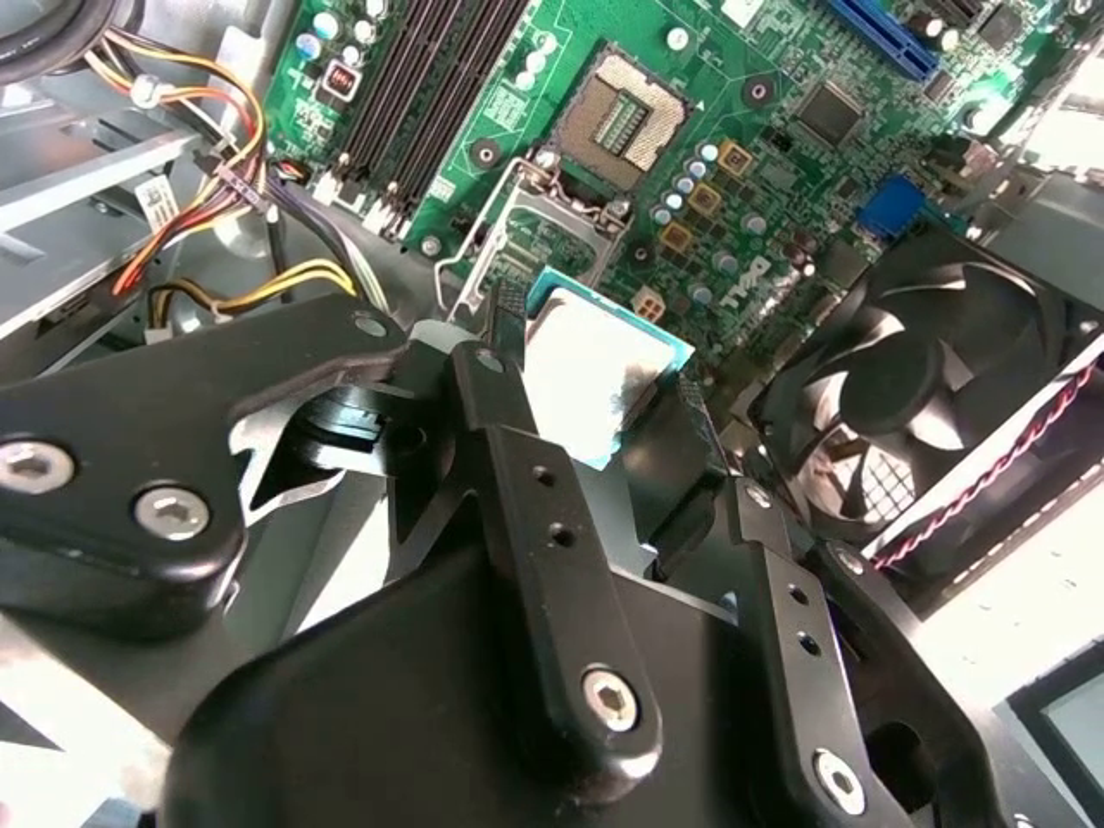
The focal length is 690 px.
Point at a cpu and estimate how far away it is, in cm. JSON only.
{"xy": [583, 357], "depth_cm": 14.6}
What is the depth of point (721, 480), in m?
0.128
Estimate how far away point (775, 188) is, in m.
0.272
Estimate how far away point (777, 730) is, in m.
0.072
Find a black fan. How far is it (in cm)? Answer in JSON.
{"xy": [922, 404], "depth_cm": 19.5}
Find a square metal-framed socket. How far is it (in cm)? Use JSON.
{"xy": [620, 116], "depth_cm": 25.6}
